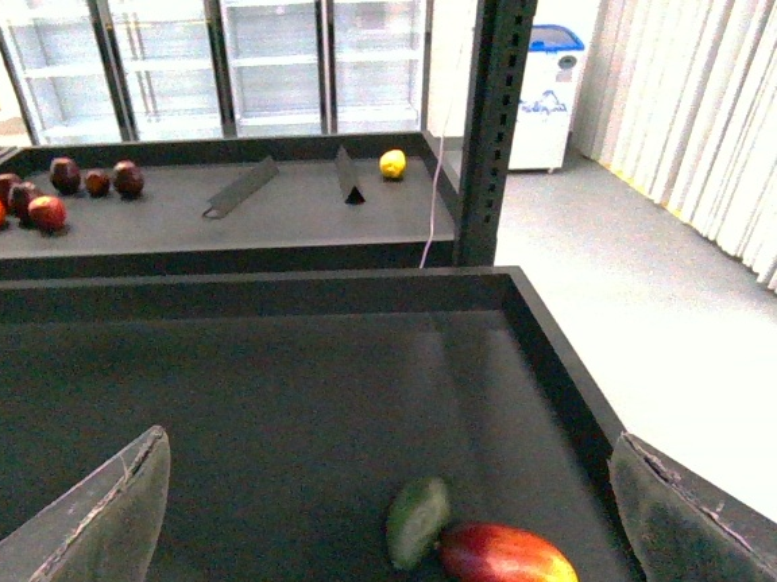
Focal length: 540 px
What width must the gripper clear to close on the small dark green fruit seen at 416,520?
Something like 58 millimetres.

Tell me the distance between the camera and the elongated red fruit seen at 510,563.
Maybe 460 millimetres.

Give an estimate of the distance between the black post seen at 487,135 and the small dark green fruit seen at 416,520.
It comes to 555 millimetres.

